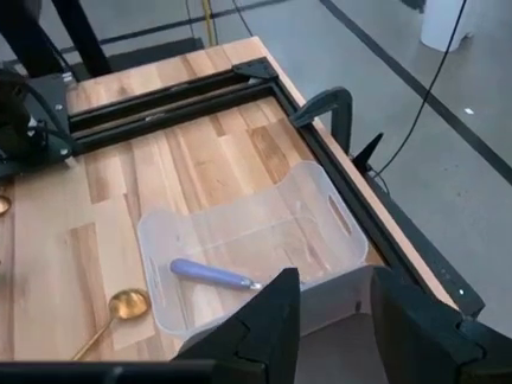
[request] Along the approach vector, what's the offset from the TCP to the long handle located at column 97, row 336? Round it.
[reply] 22 cm
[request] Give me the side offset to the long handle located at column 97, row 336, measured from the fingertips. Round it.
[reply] Left: 22 cm
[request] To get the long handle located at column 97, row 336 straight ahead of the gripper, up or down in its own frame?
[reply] Down
